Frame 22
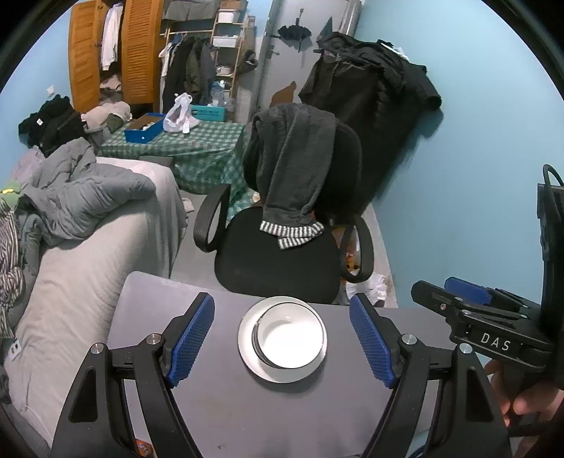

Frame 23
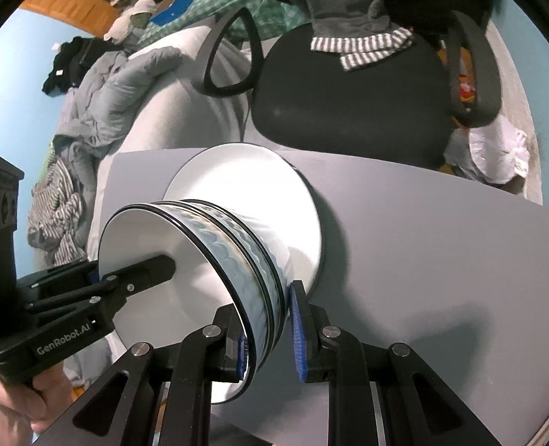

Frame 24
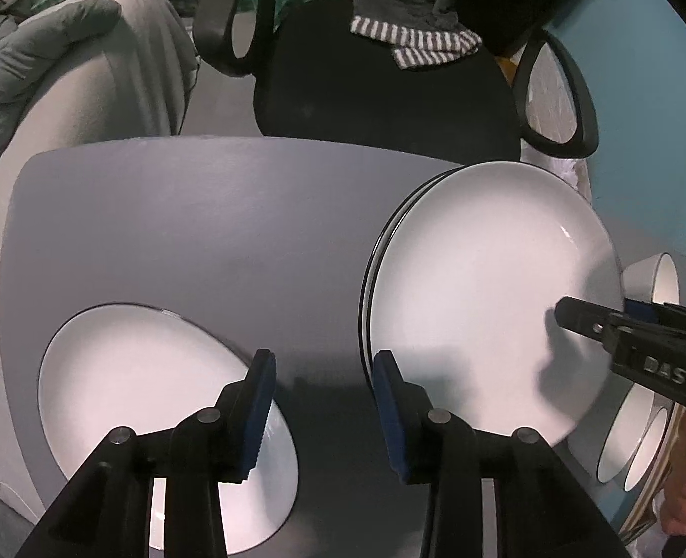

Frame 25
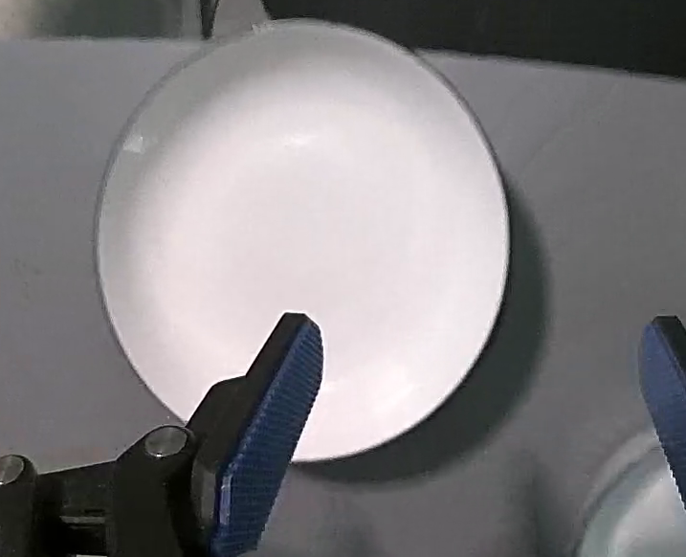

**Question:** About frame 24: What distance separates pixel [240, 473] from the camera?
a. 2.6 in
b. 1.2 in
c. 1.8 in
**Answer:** a

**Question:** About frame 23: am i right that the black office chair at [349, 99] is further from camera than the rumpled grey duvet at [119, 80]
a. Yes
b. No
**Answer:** b

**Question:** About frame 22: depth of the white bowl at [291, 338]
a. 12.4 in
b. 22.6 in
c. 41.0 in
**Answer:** a

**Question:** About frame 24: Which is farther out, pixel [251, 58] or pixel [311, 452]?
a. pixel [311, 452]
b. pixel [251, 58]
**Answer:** b

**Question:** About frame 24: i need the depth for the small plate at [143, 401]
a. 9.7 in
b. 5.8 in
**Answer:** b

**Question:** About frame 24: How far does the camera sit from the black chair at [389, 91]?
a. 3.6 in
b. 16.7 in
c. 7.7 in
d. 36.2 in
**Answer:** b

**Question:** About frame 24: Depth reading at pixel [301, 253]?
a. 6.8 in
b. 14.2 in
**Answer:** a

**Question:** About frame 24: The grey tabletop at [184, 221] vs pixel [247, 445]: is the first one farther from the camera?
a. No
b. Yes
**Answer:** b

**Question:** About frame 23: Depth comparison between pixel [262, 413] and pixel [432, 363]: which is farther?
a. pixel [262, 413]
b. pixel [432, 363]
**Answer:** a

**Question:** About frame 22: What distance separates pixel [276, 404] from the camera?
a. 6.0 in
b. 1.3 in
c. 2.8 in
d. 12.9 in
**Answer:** d

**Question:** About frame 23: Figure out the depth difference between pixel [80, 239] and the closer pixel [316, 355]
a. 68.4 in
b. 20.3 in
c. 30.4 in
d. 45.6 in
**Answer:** c

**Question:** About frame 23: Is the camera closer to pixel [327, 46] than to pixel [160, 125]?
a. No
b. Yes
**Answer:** b

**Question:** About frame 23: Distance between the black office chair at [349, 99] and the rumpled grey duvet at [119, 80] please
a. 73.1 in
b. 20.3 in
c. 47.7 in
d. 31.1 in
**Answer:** d

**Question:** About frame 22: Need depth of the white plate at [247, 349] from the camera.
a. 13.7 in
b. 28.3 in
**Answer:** a

